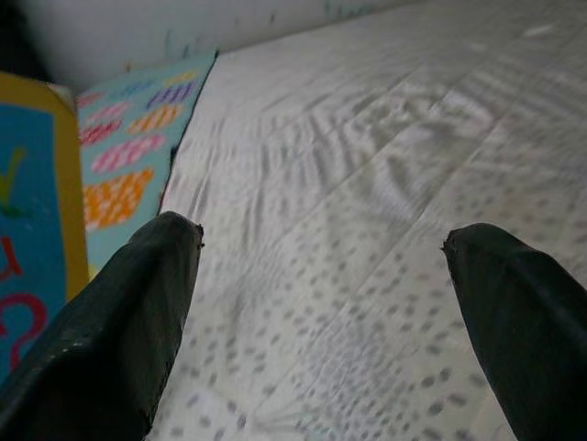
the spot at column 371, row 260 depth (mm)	289
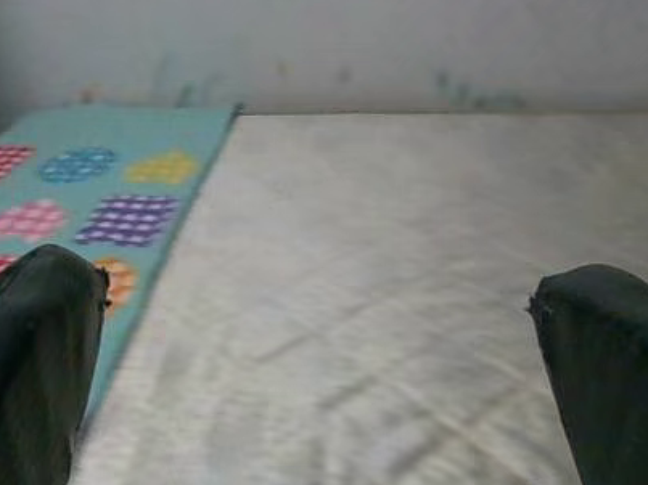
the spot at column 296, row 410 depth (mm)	612
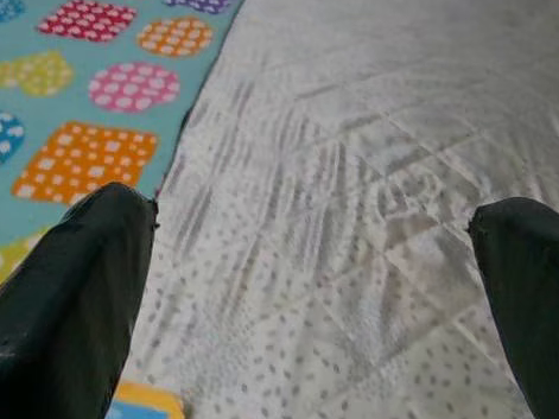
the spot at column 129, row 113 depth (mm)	652
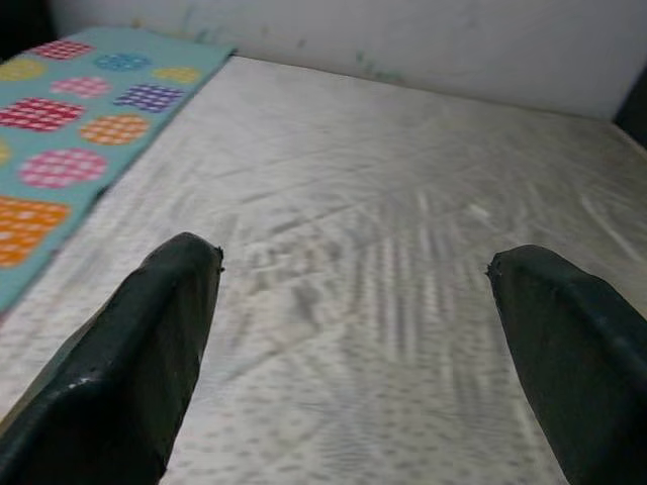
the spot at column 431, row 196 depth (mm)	803
